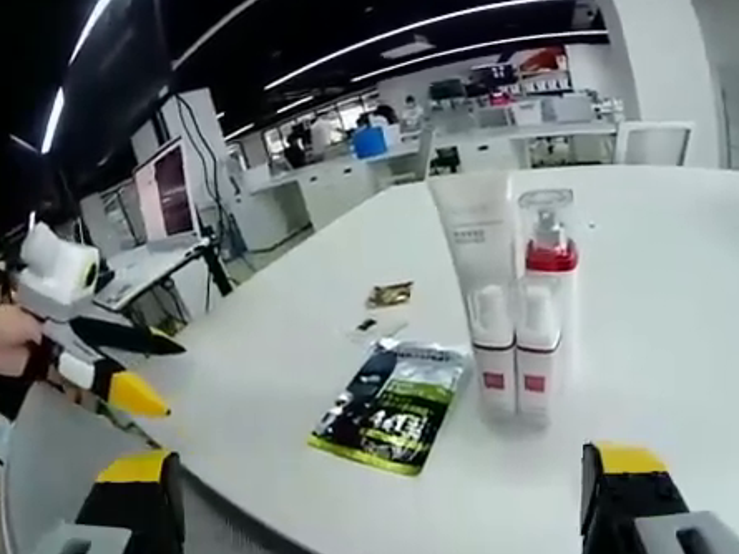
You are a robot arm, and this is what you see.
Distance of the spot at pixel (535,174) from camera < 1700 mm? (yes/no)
yes
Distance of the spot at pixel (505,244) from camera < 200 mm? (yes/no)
no
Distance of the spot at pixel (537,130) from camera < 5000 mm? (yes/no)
yes
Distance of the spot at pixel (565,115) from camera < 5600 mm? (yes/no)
yes
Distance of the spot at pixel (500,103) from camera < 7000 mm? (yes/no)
yes
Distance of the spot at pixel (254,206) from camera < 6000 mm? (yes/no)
yes
